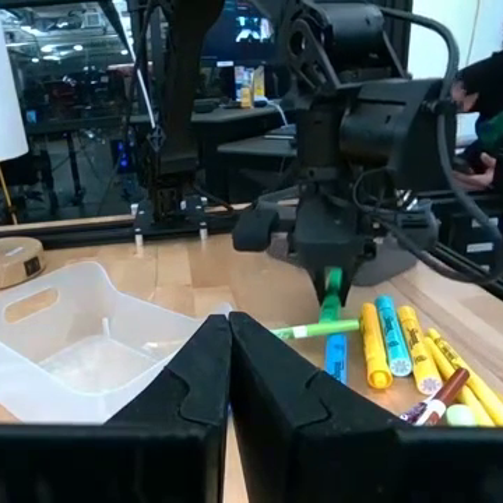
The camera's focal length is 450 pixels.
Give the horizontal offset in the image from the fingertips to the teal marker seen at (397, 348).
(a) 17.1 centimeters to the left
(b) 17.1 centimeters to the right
(b)

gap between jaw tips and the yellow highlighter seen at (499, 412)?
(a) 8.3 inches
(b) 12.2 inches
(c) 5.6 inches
(b)

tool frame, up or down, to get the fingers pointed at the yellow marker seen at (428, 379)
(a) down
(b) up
(a)

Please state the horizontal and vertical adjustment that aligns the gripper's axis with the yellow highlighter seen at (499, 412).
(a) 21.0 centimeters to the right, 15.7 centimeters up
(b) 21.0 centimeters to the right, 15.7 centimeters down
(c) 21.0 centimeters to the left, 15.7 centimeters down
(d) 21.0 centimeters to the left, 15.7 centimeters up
(b)

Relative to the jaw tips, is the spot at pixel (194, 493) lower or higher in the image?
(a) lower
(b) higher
(a)

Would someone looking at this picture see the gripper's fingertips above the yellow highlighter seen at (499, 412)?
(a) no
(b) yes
(b)

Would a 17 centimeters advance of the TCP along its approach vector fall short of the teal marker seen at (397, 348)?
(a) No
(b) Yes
(b)

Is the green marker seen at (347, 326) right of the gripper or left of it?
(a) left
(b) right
(b)

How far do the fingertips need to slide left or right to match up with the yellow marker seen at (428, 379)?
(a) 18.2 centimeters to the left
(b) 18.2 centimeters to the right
(b)

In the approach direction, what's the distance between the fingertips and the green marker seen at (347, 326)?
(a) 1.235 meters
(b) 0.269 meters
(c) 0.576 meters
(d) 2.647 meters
(b)

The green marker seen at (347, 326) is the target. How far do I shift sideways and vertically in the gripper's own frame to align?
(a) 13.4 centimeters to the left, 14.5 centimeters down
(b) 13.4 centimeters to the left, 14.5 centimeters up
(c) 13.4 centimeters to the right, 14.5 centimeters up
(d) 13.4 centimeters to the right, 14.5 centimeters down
(d)

